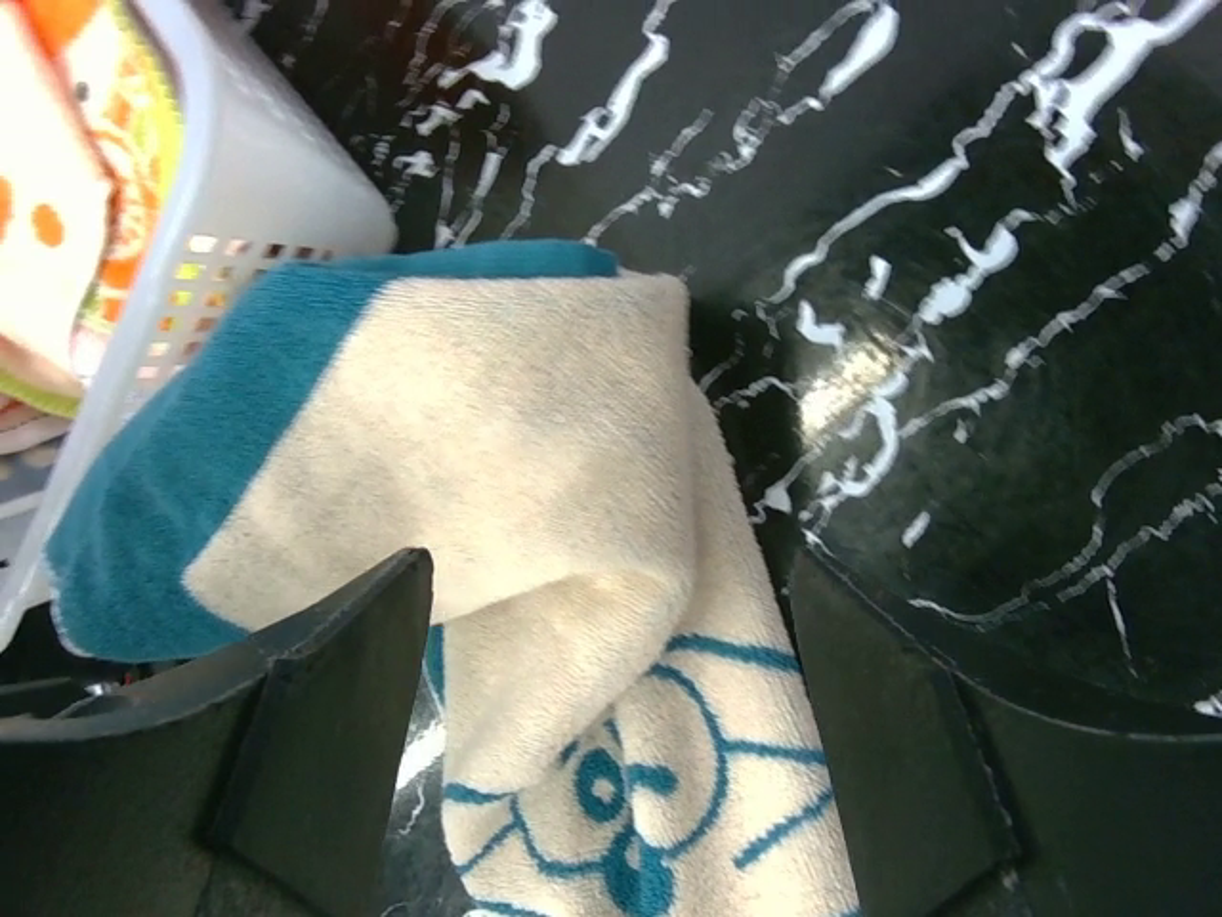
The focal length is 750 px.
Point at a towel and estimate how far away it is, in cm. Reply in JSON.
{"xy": [58, 190], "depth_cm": 29.5}
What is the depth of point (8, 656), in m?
0.356
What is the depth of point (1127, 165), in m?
0.173
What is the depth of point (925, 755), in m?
0.086
